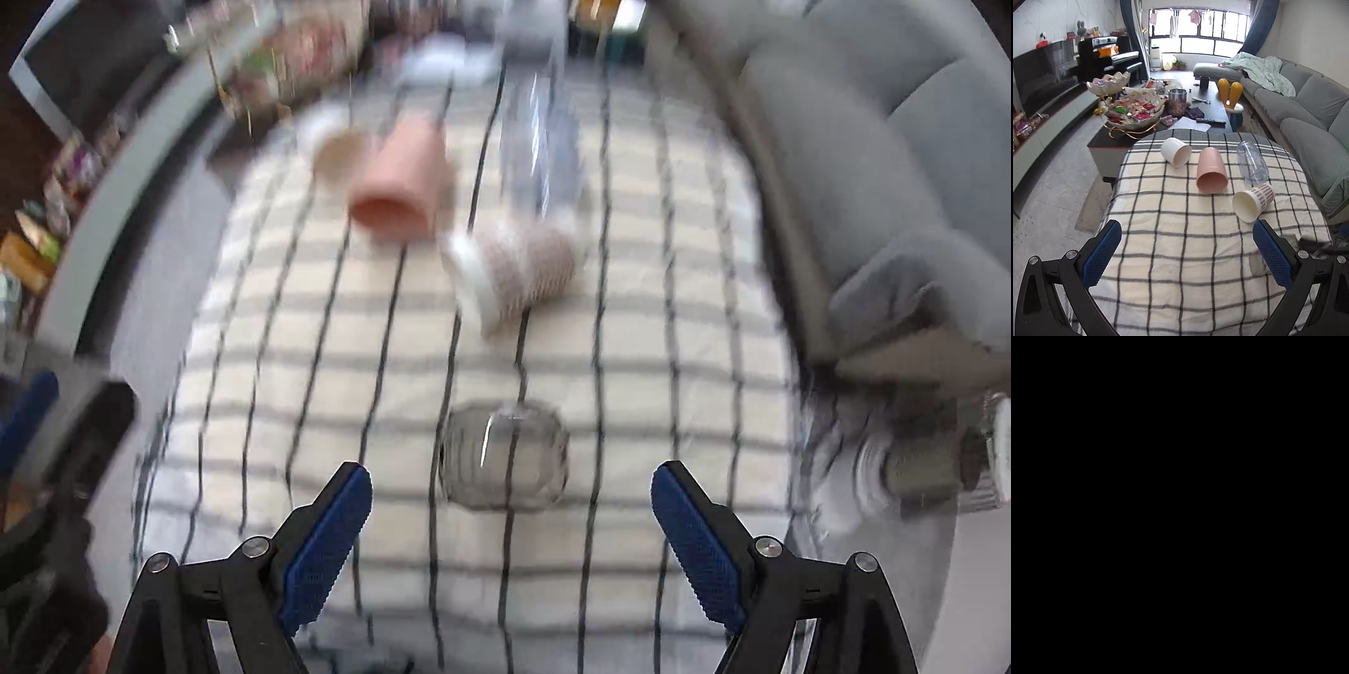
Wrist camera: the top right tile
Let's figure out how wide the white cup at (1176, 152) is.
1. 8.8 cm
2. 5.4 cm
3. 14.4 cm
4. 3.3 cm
1. 8.8 cm
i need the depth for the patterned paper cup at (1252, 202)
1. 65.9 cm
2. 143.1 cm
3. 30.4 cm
3. 30.4 cm
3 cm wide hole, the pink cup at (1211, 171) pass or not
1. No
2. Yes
1. No
